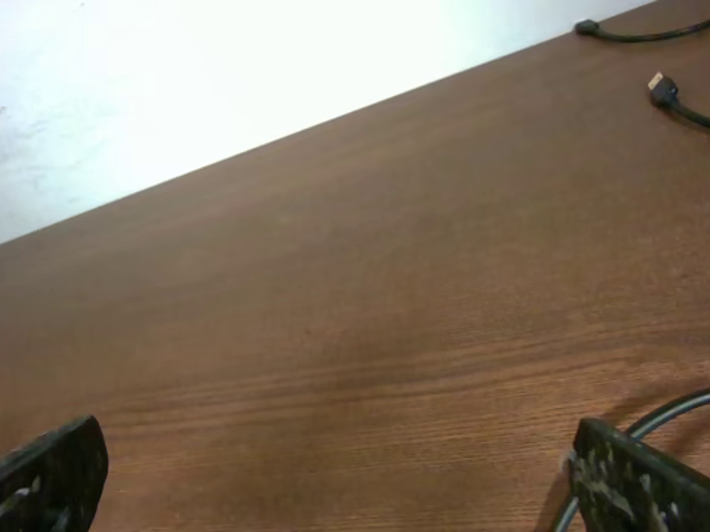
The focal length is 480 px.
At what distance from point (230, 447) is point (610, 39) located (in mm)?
502

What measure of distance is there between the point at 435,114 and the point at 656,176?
9.48 inches

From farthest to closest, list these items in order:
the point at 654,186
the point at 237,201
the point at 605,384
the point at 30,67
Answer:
the point at 30,67, the point at 237,201, the point at 654,186, the point at 605,384

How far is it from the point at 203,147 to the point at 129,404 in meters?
0.396

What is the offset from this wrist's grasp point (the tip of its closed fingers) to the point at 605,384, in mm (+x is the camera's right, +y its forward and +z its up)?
(122, 136, -22)

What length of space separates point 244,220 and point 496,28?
13.58 inches

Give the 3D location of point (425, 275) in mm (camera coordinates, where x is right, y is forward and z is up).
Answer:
(48, 333, -7)

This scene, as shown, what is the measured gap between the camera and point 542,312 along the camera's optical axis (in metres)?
0.274

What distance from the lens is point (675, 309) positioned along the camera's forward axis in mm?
245

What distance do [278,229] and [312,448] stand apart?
0.790 feet

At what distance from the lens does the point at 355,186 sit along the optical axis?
1.510ft

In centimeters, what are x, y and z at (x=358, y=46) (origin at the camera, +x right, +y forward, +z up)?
(0.4, 54.7, 25.1)

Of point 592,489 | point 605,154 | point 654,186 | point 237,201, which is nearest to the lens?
point 592,489

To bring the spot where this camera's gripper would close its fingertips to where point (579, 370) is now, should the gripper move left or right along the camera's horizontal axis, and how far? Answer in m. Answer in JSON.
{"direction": "right", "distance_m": 0.114}

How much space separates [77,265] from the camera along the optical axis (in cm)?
59.0

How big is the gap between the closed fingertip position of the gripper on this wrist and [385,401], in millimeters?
182

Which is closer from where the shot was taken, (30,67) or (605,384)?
(605,384)

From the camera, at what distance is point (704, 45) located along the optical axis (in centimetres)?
40.6

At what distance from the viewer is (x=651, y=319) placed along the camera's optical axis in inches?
9.68

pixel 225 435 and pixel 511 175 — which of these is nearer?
pixel 225 435

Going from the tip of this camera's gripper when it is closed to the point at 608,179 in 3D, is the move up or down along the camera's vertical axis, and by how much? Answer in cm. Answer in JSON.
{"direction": "up", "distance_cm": 9.4}

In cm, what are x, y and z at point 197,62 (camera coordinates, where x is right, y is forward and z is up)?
(-19.0, 56.8, 24.5)

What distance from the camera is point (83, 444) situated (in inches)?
3.35

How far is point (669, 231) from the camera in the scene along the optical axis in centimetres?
28.1

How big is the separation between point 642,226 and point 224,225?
382 millimetres

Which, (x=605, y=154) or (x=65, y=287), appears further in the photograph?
(x=65, y=287)

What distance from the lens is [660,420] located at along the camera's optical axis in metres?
0.205
